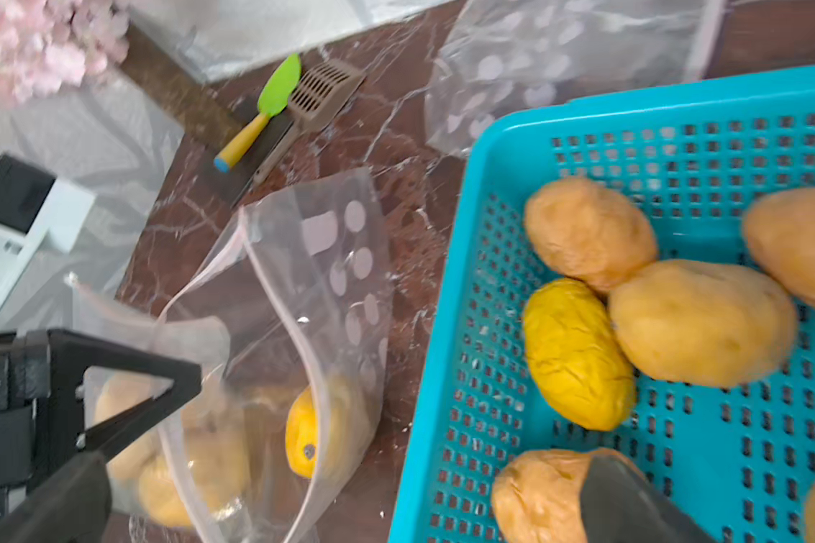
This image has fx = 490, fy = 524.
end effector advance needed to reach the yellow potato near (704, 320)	145 millimetres
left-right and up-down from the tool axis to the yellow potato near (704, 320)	Right by 194 millimetres and down by 82 millimetres
